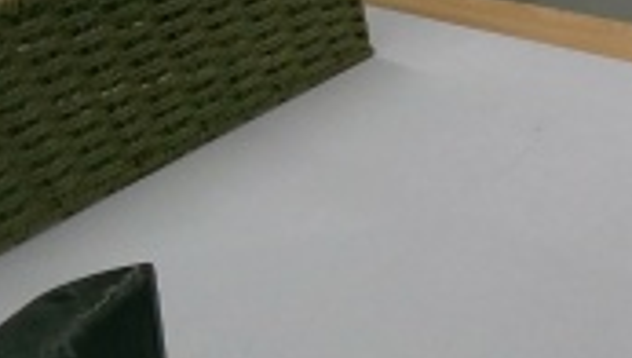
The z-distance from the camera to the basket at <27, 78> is 447mm.
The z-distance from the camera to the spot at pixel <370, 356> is 324mm.
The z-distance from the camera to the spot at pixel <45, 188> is 466mm.
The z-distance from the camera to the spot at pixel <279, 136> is 508mm.
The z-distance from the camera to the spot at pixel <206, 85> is 509mm.
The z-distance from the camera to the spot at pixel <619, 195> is 374mm.
